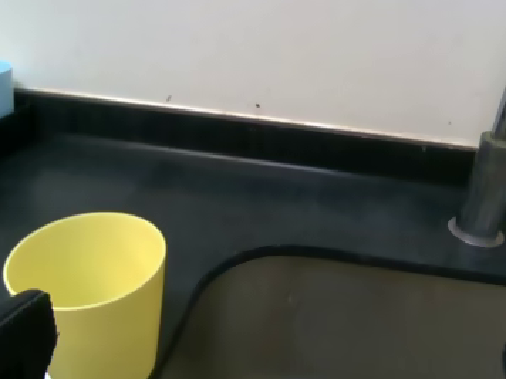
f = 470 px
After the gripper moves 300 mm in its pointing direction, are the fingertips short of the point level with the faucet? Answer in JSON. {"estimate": false}
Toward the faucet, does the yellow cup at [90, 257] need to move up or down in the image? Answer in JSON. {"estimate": "up"}
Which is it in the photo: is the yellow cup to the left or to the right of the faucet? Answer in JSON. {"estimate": "left"}
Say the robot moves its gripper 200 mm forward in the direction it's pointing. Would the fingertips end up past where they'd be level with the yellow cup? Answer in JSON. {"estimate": true}
